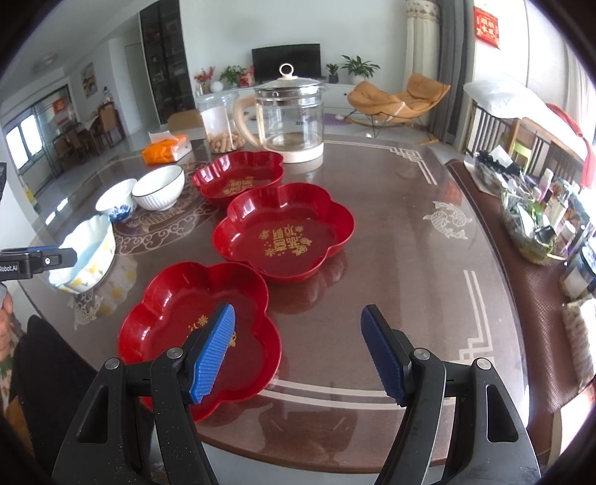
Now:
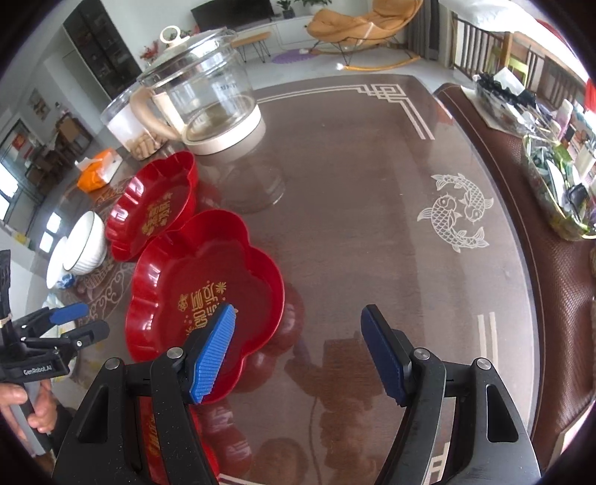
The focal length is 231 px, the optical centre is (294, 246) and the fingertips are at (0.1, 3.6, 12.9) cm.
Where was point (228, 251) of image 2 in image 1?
[306, 212]
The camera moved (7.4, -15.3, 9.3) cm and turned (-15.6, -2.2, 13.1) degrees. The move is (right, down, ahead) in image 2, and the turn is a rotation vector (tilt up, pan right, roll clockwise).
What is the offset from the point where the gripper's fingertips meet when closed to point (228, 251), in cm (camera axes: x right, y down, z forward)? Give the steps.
Match in image 1: (306, 212)
Lens distortion: small
Corrected for the turn = (306, 212) rotated by (15.6, 2.2, -13.1) degrees = (300, 141)
Shift in y = 141 - 251 = -110 px
Pixels from centre = 141 - 246 = -105 px
Depth = (focal length * move down - pixels from centre * move ahead) / shift = (231 * (-15.3) - (-105) * 9.3) / (-110) = (-3534.3 - (-976.5)) / (-110) = -2557.8 / (-110) = 23.3 cm
Right of the camera ~ -6.9 cm
Down from the camera ~ 0.5 cm
Offset = (right, down, depth) - fingertips = (-6.9, 0.5, 23.3) - (0.1, 3.6, 12.9) = (-7.0, -3.1, 10.4) cm
Between the fingers? no
